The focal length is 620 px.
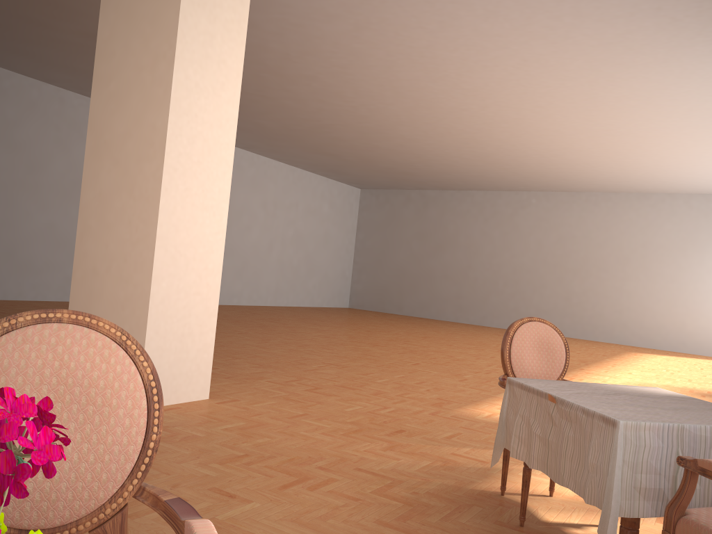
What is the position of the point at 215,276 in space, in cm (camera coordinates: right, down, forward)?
(-107, 1, 469)

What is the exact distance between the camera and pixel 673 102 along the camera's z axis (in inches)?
348

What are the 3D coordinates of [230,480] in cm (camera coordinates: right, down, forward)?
(-61, 100, 301)

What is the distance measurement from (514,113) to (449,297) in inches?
363

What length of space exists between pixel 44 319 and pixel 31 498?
0.31 m

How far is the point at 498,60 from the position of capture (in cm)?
792

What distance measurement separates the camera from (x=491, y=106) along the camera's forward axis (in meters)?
9.92

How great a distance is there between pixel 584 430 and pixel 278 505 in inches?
54.2

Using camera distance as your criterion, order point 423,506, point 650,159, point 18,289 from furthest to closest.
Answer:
1. point 650,159
2. point 18,289
3. point 423,506

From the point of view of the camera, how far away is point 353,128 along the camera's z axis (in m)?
12.3

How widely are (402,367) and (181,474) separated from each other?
4.80 meters

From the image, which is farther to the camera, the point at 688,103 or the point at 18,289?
the point at 18,289

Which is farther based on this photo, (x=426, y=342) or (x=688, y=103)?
(x=426, y=342)

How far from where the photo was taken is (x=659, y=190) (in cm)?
1557

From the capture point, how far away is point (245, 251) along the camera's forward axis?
637 inches

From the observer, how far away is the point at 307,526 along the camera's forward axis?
2.55 meters

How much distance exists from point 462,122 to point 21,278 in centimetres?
845

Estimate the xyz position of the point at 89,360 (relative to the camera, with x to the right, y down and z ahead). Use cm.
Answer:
(-48, 16, 112)

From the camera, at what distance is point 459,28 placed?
7.07 meters

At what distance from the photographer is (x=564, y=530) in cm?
279

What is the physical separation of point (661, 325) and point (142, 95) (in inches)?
585

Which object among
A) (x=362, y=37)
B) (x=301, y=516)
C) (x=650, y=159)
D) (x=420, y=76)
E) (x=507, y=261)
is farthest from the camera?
(x=507, y=261)

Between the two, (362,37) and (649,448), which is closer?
(649,448)
